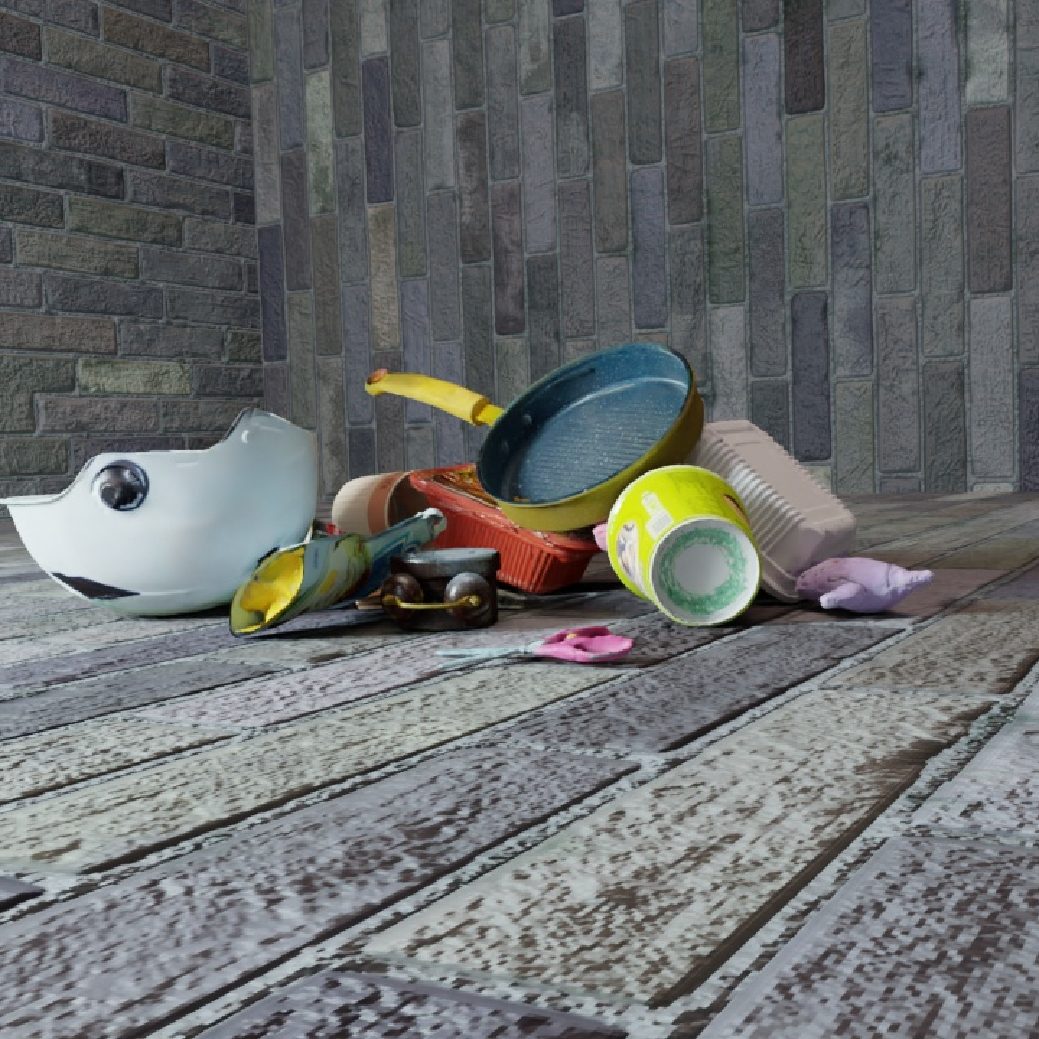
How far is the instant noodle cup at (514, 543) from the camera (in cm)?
120.1
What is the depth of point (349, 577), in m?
0.972
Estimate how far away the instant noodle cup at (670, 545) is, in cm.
95.8
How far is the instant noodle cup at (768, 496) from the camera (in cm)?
108.4
